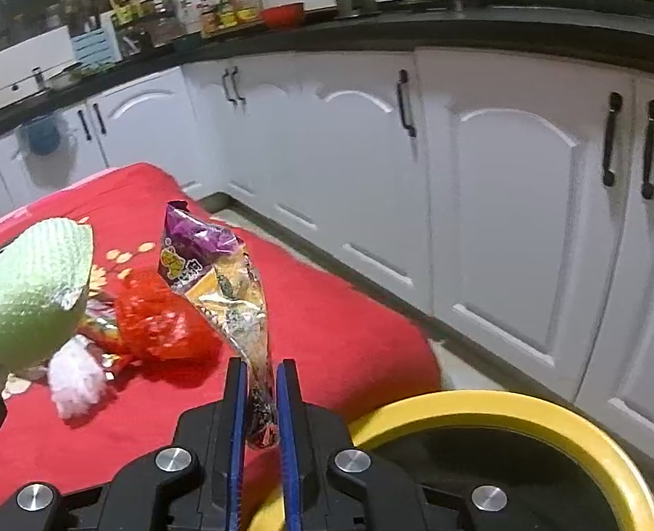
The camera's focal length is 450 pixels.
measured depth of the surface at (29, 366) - 5.1 in
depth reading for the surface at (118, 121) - 59.0 in
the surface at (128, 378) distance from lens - 11.8 in
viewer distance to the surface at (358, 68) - 32.6 in
